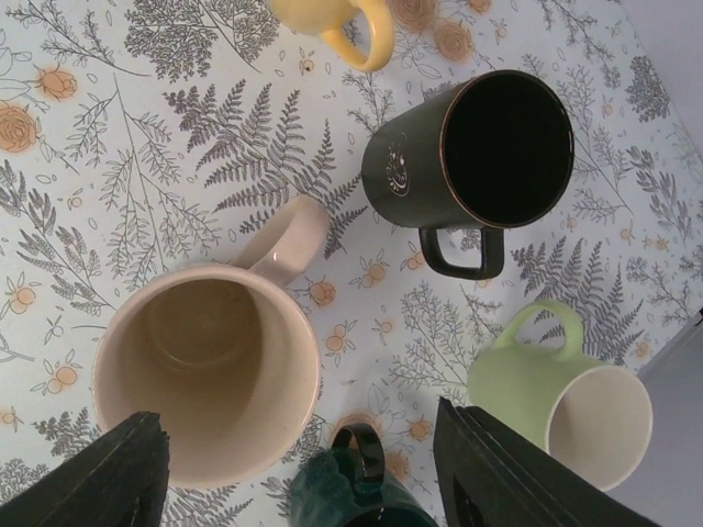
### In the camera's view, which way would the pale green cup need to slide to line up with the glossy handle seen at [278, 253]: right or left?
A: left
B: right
A

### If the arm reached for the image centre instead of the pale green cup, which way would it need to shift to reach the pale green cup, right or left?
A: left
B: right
B

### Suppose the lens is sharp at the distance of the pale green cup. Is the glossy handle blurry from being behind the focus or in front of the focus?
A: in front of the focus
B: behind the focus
A

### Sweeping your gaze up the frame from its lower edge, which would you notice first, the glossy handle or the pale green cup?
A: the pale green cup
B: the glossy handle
A

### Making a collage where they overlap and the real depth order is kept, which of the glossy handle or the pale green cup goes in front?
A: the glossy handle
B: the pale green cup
A

